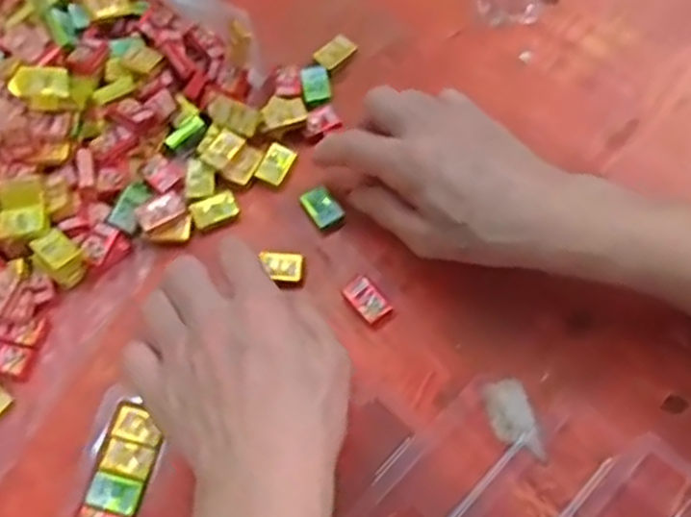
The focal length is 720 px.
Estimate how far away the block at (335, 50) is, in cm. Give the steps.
Endpoints: (319, 64), (350, 40)
Actual span: about 2.6 cm
Apparent span = sqrt((350 - 319)^2 + (64 - 40)^2) = 39 px
Depth = focal length * actual span / apparent span = 720 * 2.6 / 39 = 48.0 cm
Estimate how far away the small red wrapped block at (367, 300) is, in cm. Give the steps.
Endpoints: (350, 282), (382, 317)
Actual span: about 2.6 cm
Apparent span = sqrt((382 - 350)^2 + (317 - 282)^2) = 47 px
Depth = focal length * actual span / apparent span = 720 * 2.6 / 47 = 39.8 cm
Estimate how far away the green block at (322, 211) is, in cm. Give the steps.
Endpoints: (309, 189), (335, 226)
Actual span: about 2.6 cm
Apparent span = sqrt((335 - 309)^2 + (226 - 189)^2) = 45 px
Depth = focal length * actual span / apparent span = 720 * 2.6 / 45 = 41.6 cm
